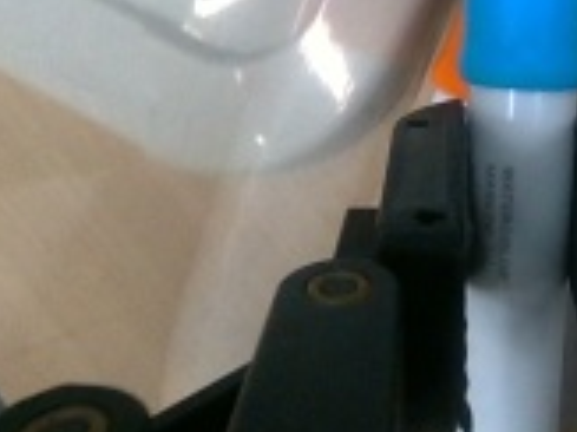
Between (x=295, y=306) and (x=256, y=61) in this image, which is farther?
(x=256, y=61)

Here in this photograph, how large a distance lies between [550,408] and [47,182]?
121mm

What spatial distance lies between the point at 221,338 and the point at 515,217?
0.09 m

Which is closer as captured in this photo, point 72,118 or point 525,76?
point 525,76

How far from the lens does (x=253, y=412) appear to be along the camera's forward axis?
61 millimetres

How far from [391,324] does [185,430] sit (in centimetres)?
2.0

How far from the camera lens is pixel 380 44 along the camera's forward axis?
130mm

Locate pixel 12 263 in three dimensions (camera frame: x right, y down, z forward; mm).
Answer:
(-59, 10, 187)

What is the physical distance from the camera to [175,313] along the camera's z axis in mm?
173

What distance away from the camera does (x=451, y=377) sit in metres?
0.08

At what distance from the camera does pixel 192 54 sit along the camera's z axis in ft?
0.48

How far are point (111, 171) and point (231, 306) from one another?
3.8 centimetres

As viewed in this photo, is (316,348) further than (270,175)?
No

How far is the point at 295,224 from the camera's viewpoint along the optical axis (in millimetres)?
156

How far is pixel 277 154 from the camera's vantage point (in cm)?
14.4

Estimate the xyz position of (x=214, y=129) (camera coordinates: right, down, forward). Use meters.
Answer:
(-0.013, -0.016, 0.149)

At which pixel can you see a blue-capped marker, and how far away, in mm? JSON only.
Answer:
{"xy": [525, 30], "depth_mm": 87}

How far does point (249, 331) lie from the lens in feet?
0.55
